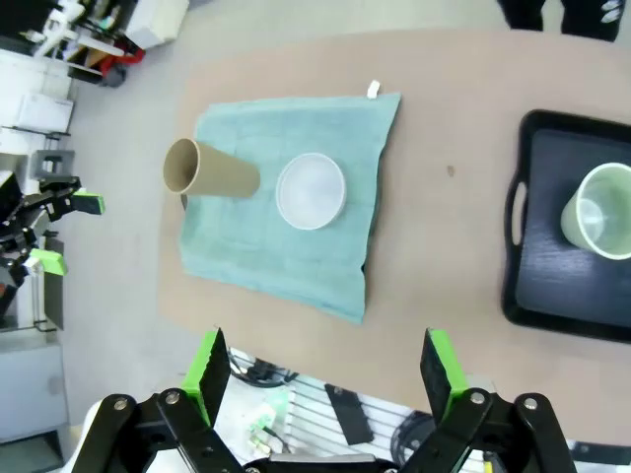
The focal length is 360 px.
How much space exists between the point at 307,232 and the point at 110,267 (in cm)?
170.3

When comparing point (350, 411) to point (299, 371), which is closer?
point (299, 371)

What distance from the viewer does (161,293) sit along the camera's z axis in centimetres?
61.9

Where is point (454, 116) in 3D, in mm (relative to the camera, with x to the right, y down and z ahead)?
(187, -178, 456)

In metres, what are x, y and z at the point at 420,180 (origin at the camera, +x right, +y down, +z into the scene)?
(0.138, -0.087, 0.474)

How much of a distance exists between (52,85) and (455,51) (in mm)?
3239

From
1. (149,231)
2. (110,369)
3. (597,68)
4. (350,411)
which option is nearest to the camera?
(597,68)

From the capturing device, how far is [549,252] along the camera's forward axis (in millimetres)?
417

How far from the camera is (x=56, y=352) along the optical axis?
219.5 cm

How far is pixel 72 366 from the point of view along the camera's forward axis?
1979 millimetres

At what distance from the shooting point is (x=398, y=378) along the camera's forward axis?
0.485 m

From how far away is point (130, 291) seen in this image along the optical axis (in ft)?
5.560

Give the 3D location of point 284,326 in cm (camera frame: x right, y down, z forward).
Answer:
(-5.5, 12.7, 54.0)

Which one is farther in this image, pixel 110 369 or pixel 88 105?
pixel 88 105

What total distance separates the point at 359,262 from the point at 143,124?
5.625ft

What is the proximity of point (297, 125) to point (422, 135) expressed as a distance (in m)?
0.186

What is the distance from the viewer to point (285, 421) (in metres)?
0.693

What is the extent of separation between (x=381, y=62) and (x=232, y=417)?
0.762m

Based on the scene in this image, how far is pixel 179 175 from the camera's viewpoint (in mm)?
503

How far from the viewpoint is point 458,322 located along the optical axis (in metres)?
0.459

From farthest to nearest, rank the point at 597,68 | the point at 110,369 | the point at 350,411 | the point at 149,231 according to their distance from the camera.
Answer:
the point at 110,369
the point at 149,231
the point at 350,411
the point at 597,68

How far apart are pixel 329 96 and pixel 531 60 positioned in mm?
316

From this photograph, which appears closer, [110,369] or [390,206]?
[390,206]
